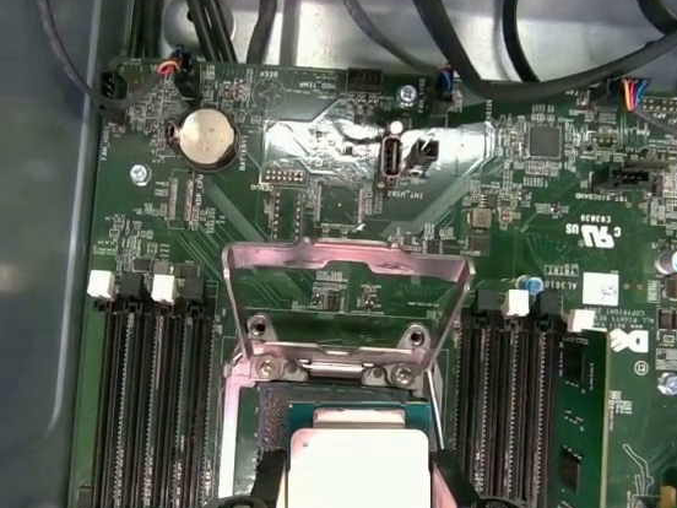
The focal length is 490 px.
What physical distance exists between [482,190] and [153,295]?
12.1cm

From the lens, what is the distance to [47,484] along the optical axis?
0.157 meters

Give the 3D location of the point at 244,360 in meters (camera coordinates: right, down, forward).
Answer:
(-0.033, 0.037, 0.170)

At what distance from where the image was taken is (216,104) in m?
0.180

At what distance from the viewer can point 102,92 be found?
0.172m

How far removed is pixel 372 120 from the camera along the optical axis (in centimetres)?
18.1

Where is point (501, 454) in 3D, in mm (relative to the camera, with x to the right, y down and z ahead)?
(57, 71, 169)

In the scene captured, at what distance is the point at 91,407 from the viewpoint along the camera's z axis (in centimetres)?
16.7

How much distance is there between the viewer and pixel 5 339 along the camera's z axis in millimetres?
134

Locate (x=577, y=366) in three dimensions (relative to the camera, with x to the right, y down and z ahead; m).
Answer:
(0.077, 0.036, 0.157)

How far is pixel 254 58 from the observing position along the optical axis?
195 millimetres

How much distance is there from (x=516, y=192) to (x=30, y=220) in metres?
0.163

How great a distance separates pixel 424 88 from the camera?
0.598ft

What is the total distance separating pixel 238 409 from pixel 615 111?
17.7 centimetres

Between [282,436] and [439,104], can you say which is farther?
[439,104]

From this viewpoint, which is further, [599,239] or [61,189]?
[599,239]

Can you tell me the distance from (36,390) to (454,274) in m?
0.145

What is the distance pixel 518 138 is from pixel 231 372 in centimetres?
13.5

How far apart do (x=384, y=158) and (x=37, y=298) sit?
0.398 feet

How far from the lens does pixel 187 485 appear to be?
16.6 cm
